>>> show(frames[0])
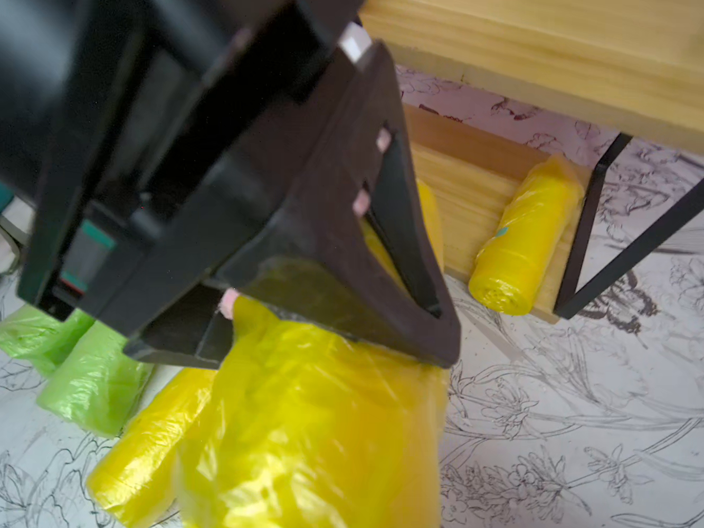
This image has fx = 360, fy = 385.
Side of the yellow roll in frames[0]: right.
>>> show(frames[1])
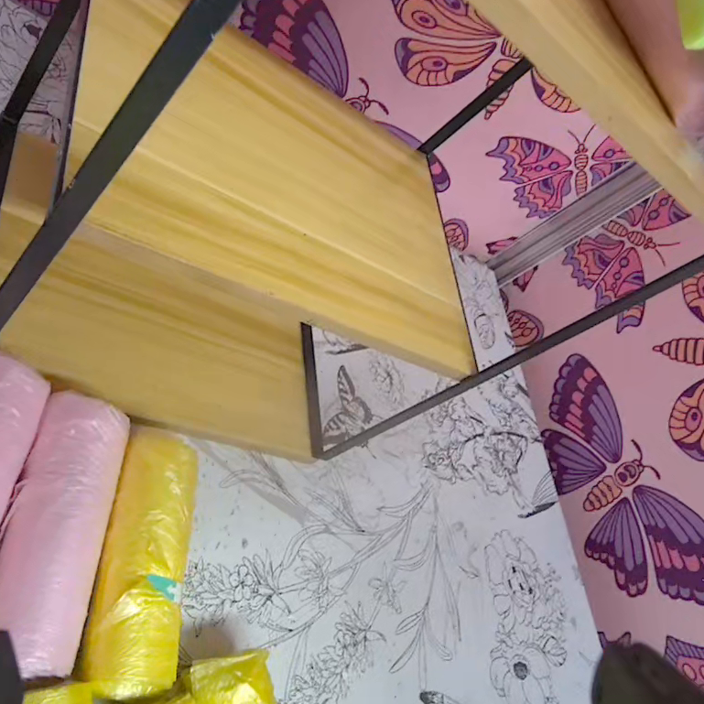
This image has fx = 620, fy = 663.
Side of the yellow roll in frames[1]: left.
